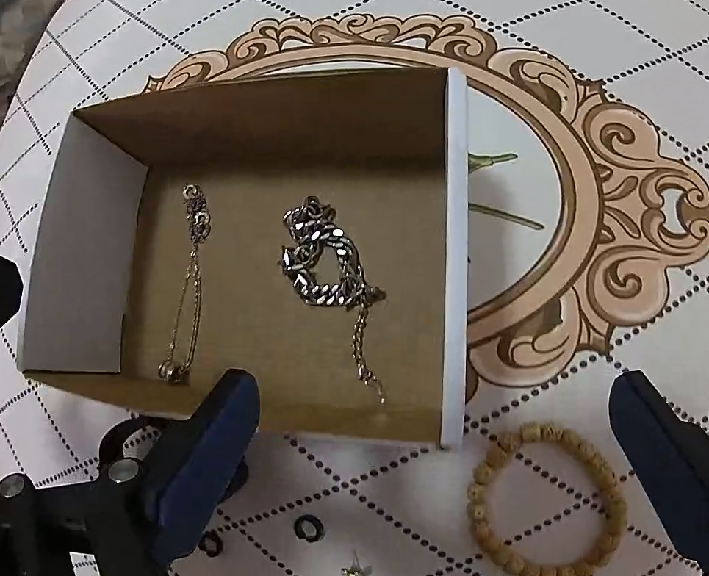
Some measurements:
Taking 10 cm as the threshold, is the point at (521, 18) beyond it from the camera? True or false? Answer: true
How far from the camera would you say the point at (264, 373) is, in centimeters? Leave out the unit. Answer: 20.2
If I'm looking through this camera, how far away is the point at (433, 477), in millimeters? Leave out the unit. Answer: 181
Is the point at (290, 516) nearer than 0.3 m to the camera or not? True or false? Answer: true
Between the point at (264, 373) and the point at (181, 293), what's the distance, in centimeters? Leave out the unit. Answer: 6.0
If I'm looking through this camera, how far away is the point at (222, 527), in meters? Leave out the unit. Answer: 0.197
